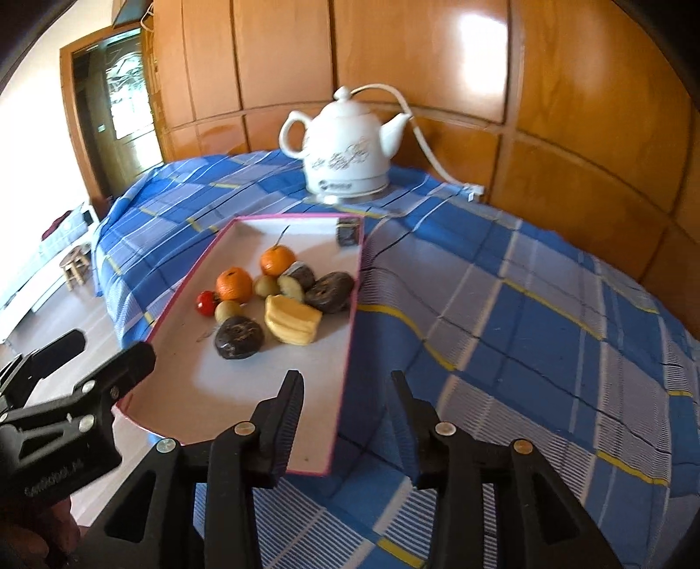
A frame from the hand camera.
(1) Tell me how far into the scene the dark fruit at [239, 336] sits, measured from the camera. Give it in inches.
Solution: About 8in
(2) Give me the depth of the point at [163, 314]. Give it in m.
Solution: About 0.23m
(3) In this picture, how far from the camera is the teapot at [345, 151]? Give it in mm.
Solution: About 358mm
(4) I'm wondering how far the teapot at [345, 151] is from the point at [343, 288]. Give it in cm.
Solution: About 25cm
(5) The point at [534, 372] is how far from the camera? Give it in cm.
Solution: About 20cm
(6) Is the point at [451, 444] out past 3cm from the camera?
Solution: Yes
